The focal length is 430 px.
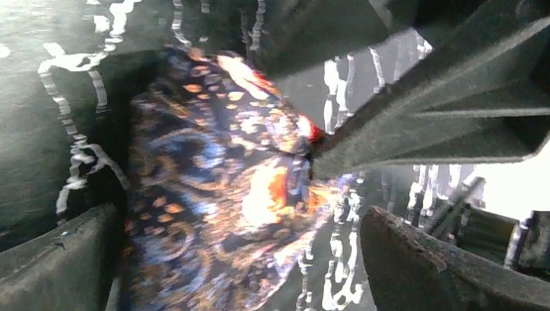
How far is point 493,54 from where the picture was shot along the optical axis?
0.119m

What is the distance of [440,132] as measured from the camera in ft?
0.500

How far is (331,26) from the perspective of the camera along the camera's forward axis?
174 mm

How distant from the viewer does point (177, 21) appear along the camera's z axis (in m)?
0.154

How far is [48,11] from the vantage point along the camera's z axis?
117mm

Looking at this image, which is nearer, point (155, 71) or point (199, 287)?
point (199, 287)

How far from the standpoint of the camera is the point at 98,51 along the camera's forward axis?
0.132 metres

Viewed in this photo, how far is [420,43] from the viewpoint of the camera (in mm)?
333

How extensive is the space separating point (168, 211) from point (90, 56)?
0.181 ft

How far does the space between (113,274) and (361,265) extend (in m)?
0.227

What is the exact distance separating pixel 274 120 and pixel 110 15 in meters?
0.062

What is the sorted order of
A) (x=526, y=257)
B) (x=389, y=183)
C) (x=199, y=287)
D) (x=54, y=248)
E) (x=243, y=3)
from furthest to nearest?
(x=526, y=257) → (x=389, y=183) → (x=243, y=3) → (x=199, y=287) → (x=54, y=248)

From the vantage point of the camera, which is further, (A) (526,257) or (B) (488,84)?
(A) (526,257)

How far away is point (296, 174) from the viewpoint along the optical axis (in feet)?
0.462

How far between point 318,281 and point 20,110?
0.702ft

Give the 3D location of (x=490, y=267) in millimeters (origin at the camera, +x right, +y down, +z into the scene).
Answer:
(46, 24, 93)

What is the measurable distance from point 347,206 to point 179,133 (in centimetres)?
19.0

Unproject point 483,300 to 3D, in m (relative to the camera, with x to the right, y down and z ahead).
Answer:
(0.036, 0.025, 0.076)

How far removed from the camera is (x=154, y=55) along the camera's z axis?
148mm

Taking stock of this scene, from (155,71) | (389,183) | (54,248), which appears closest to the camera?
(54,248)

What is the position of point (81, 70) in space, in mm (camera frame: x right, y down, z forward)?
(-60, -26, 129)

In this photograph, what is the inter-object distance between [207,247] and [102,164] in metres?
0.048
